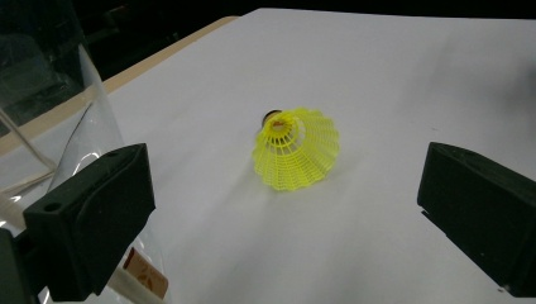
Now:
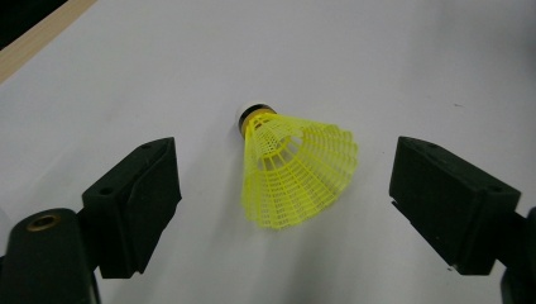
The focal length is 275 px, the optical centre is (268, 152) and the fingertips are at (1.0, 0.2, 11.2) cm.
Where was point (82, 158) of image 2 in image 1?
[151, 139]
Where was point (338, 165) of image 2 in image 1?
[327, 151]
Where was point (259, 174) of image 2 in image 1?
[270, 154]
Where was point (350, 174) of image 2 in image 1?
[335, 157]
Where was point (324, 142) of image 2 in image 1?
[318, 135]
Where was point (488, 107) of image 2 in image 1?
[460, 132]
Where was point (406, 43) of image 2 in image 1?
[403, 85]
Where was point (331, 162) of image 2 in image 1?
[323, 150]
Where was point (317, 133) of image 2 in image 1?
[314, 128]
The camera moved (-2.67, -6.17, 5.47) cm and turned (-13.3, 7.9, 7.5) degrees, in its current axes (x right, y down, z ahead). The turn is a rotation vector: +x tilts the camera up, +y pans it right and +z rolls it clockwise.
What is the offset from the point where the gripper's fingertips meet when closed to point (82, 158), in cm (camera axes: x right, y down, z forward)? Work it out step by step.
Match in image 1: (151, 139)
Lens distortion: small
With the camera's turn undone = (151, 139) rotated by (13.3, -7.9, -7.5) degrees = (93, 90)
Disparity in y = 90 - 158 = -68 px
Pixels from centre = 90 - 152 = -62 px
Depth = (focal length * move down - pixels from centre * move ahead) / disparity = (275 * (-6.17) - (-62) * 5.47) / (-68) = (-1696.75 - (-339.14)) / (-68) = -1357.61 / (-68) = 20.0 cm
Right of the camera = (x - centre x) * depth / focal length = (82 - 268) * 20.0 / 275 = -13.5 cm
Down from the camera = (y - centre y) * depth / focal length = (158 - 152) * 20.0 / 275 = 0.4 cm
Offset = (right, down, depth) - fingertips = (-13.5, 0.4, 20.0) - (1.0, 0.2, 11.2) = (-14.5, 0.2, 8.8) cm
If I closed now, would that point be between the fingertips? no
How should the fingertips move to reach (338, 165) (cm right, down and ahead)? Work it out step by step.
Match in image 1: (327, 151)
Lens distortion: small
With the camera's turn undone = (327, 151) rotated by (13.3, -7.9, -7.5) degrees = (285, 81)
Disparity in y = 81 - 165 = -84 px
Pixels from centre = 81 - 152 = -71 px
Depth = (focal length * move down - pixels from centre * move ahead) / disparity = (275 * (-6.17) - (-71) * 5.47) / (-84) = (-1696.75 - (-388.37)) / (-84) = -1308.38 / (-84) = 15.6 cm
Right of the camera = (x - centre x) * depth / focal length = (338 - 268) * 15.6 / 275 = 4.0 cm
Down from the camera = (y - centre y) * depth / focal length = (165 - 152) * 15.6 / 275 = 0.7 cm
Offset = (right, down, depth) - fingertips = (4.0, 0.7, 15.6) - (1.0, 0.2, 11.2) = (3.0, 0.5, 4.4) cm
If I closed now, would that point be between the fingertips? no
